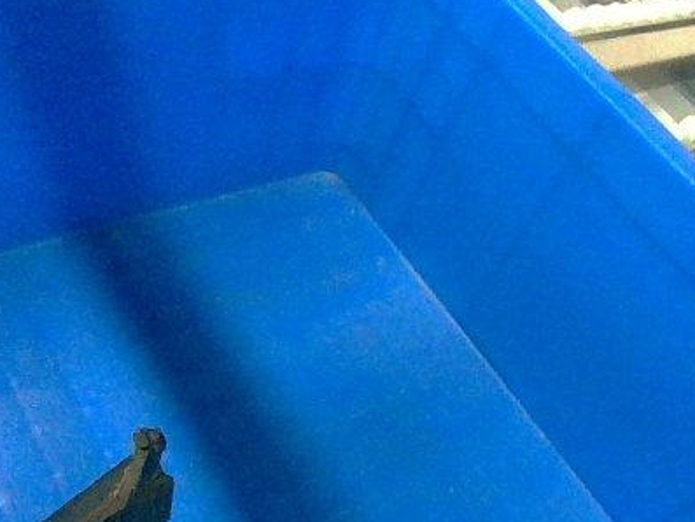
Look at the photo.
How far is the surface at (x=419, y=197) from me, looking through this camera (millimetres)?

The surface at (x=419, y=197) sits about 376 millimetres away.

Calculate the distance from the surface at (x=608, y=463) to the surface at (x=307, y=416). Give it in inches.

They're about 5.7 inches apart.

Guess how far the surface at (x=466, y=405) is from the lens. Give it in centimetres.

About 35.1 centimetres.

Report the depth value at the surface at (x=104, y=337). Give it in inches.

Maybe 13.0 inches.

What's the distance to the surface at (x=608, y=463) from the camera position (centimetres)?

It's 31.7 centimetres away.

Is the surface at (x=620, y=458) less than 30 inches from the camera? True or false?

true

